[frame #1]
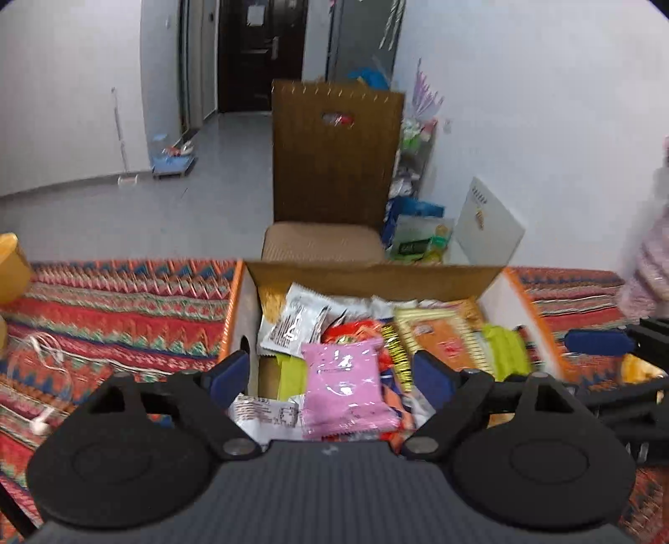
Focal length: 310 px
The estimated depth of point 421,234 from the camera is one thousand four hundred ninety-seven millimetres.
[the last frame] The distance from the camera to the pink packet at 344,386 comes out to two hundred forty-five millimetres.
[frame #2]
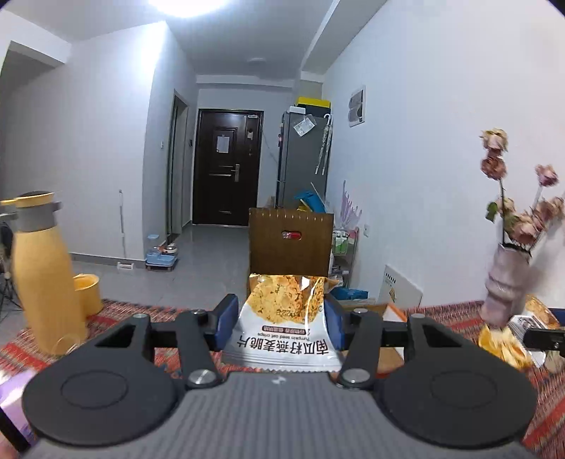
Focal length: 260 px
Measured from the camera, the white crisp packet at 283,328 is one hundred twenty-eight millimetres away.
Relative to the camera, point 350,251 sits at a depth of two thousand one hundred forty-six millimetres.
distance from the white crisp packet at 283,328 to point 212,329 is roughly forty-four millimetres
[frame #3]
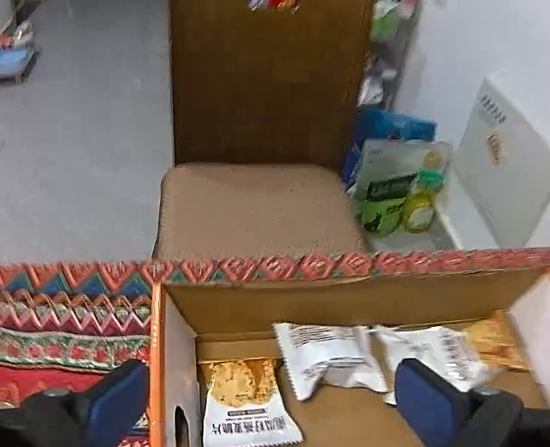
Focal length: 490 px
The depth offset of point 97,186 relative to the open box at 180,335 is one thousand three hundred forty-three millimetres.
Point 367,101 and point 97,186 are one thousand seventy-two millimetres apart.
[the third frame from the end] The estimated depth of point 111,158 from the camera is one thousand nine hundred ninety-six millimetres.
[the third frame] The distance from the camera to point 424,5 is one thousand six hundred twelve millimetres.
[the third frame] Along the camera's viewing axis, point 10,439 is eighty-two millimetres out.
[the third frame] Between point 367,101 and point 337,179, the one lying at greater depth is point 367,101.
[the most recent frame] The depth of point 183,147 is nine hundred seventy-two millimetres.
